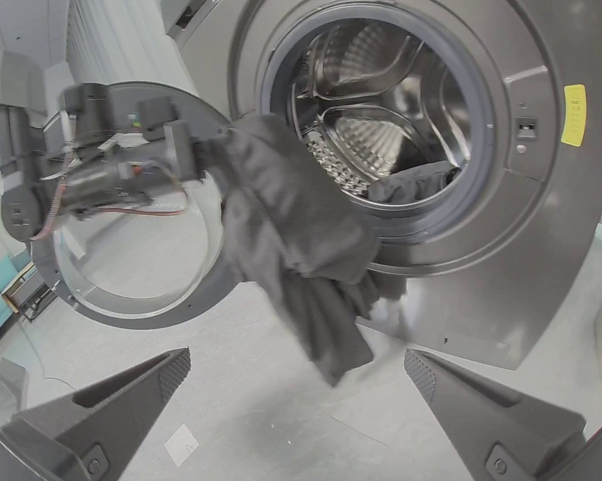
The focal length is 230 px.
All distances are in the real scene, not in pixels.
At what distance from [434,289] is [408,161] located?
0.346 meters

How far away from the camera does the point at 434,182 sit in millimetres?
389

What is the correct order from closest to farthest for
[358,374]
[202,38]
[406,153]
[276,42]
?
1. [276,42]
2. [202,38]
3. [358,374]
4. [406,153]

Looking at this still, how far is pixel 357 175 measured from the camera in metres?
0.626

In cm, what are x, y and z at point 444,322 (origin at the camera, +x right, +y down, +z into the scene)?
(25.7, 14.8, 36.8)

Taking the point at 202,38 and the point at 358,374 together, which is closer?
the point at 202,38

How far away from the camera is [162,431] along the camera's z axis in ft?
1.299

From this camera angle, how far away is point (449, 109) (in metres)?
0.393

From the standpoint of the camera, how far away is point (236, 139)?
183mm

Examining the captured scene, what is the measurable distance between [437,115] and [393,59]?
149 millimetres

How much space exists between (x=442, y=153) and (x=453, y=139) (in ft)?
0.134

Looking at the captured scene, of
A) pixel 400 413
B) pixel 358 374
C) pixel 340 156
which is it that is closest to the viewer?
pixel 400 413

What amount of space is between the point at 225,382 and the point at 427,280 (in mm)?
485

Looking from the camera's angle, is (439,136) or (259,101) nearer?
(259,101)

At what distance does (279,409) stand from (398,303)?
1.043 ft

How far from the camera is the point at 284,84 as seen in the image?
310 mm

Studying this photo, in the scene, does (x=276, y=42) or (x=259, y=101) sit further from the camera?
(x=259, y=101)

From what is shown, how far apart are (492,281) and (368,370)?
0.970ft

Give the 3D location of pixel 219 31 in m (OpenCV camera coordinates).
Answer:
(-0.120, -0.313, 0.261)

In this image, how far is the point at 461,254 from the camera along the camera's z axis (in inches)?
11.15

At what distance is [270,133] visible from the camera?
188 mm

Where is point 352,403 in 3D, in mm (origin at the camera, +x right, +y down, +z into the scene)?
(101, 311, 387)

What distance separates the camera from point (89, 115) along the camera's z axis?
137mm
